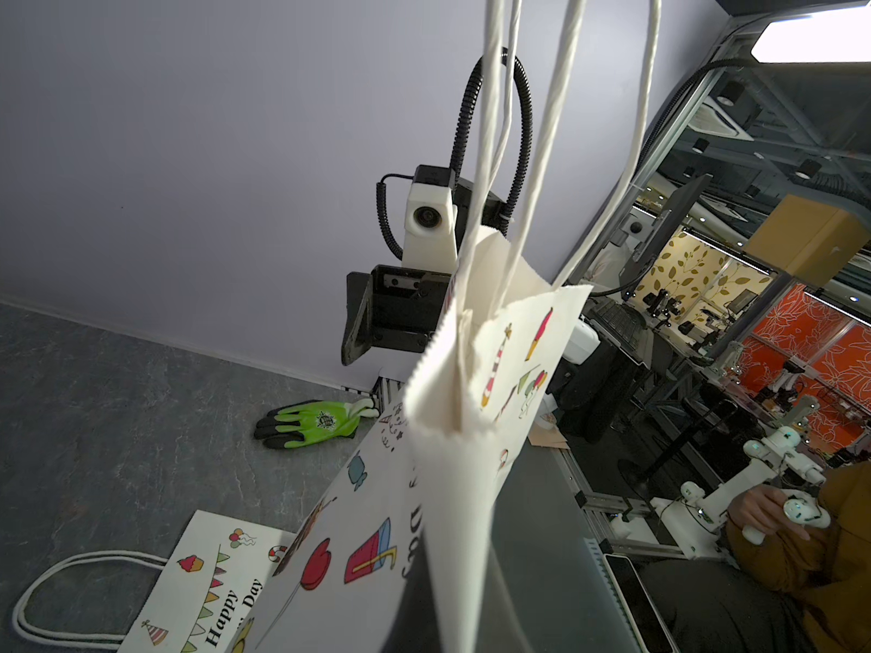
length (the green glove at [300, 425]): 23.2 cm
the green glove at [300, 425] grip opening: 7.8 cm
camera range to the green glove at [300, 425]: 66.3 cm
